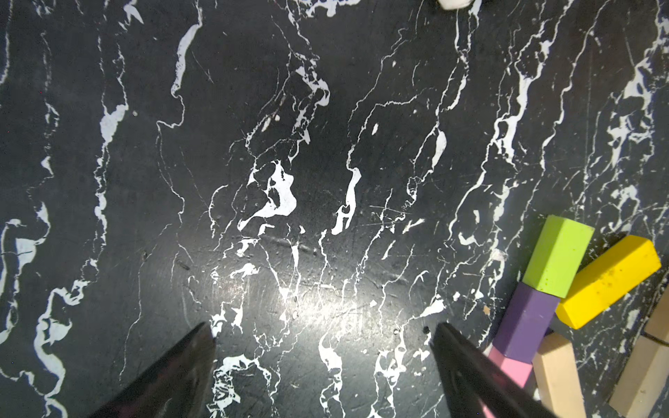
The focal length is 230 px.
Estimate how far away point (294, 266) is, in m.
0.190
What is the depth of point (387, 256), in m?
0.196
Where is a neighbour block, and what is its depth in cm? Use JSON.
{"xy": [528, 315], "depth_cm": 19.9}
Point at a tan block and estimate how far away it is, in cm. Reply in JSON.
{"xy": [554, 362], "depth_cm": 20.9}
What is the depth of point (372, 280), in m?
0.198
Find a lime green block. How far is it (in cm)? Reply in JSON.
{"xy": [565, 235], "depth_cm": 19.1}
